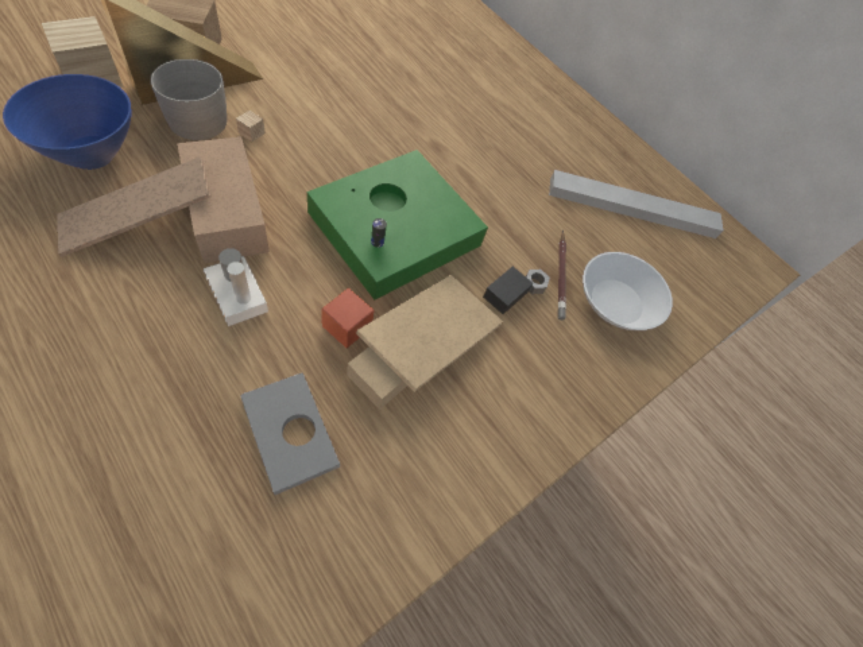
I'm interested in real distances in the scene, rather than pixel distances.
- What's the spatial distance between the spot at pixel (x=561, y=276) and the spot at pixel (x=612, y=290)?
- 2.6 in
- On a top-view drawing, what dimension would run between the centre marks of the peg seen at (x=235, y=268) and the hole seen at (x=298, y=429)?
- 5.9 in
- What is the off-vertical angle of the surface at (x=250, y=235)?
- 0°
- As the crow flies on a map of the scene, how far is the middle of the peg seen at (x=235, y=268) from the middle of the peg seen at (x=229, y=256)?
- 1.2 in
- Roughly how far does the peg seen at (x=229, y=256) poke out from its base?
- 1.1 in
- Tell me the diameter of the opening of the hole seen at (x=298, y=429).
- 1.2 in
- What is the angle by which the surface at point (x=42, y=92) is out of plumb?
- 21°
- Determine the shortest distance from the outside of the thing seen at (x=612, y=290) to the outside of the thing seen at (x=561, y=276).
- 0.8 in
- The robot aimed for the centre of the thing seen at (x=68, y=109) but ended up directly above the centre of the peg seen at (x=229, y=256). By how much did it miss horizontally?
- 9.8 in
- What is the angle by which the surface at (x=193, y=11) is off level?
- 0°
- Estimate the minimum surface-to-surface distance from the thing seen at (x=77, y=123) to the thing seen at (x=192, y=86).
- 1.2 in
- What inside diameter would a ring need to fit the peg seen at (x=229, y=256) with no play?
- 0.8 in
